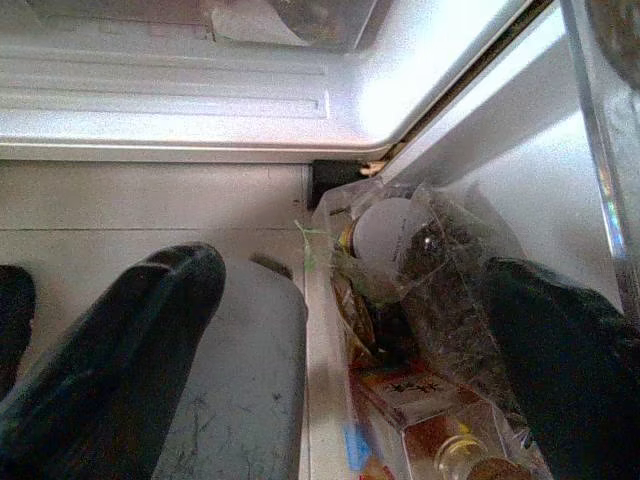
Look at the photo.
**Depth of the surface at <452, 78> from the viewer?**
35.9 centimetres

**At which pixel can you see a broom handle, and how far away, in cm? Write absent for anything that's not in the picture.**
absent

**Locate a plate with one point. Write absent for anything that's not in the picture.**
absent

